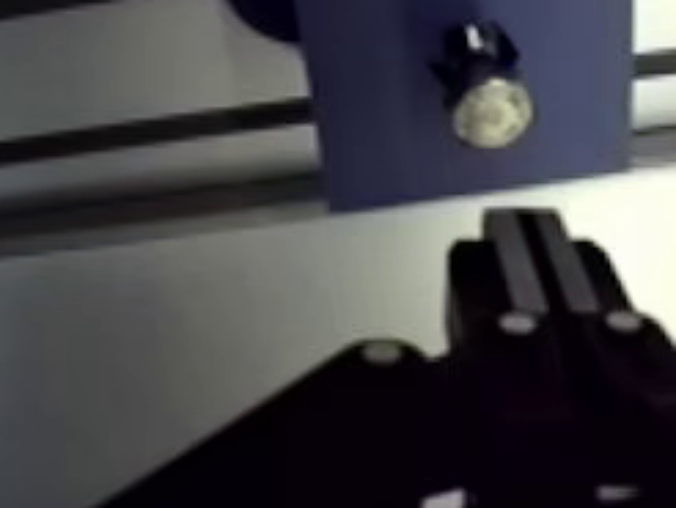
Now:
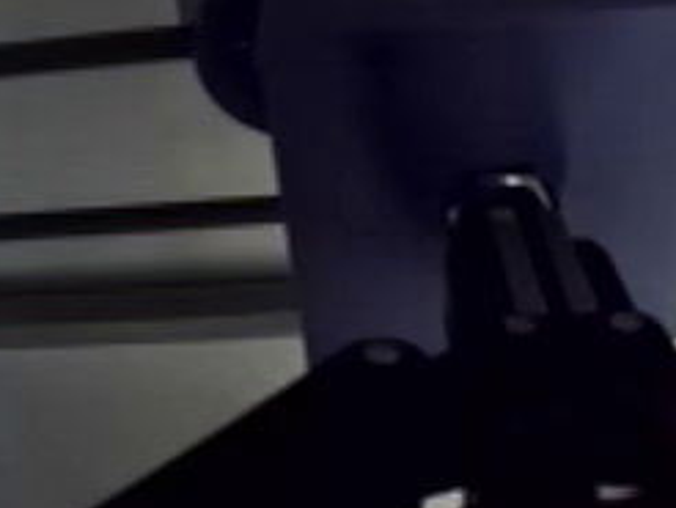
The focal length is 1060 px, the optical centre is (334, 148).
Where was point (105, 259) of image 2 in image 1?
[146, 168]
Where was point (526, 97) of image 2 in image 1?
out of view
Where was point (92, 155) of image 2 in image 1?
[135, 73]
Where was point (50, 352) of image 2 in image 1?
[101, 253]
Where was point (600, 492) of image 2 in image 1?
on the gripper
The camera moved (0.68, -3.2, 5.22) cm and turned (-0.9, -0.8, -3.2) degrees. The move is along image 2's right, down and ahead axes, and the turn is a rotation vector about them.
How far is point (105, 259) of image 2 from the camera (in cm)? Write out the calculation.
In image 1: (146, 168)
Lens distortion: small
Corrected for the turn = (146, 168) rotated by (0.9, 0.8, 3.2) degrees = (161, 141)
Parallax in y = 141 - 259 = -118 px
Pixels from centre = 141 - 148 = -7 px
Depth = (focal length * move down - pixels from centre * move ahead) / parallax = (1060 * (-3.2) - (-7) * 5.22) / (-118) = (-3392 - (-36.54)) / (-118) = -3355.46 / (-118) = 28.4 cm
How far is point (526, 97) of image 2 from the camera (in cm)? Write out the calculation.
In image 1: out of view, so can't triangulate
Estimated depth ≈ 16.6 cm
